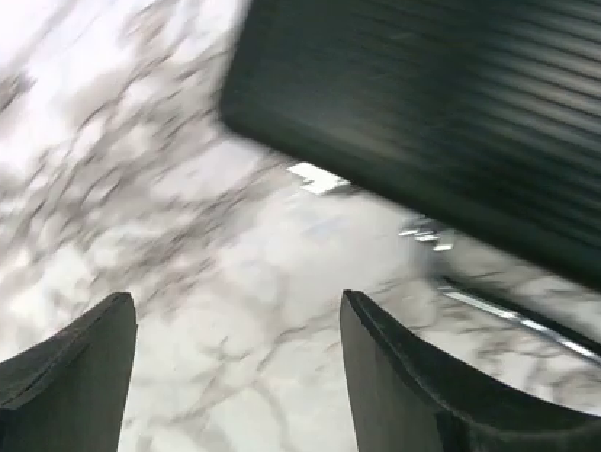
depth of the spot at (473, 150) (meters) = 0.193
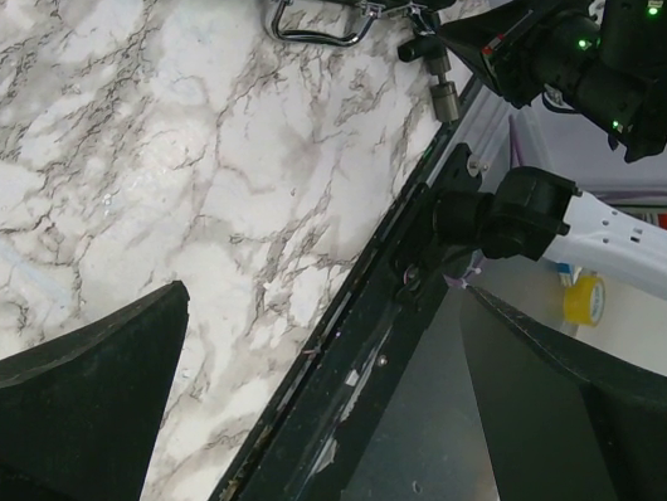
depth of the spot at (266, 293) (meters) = 0.417
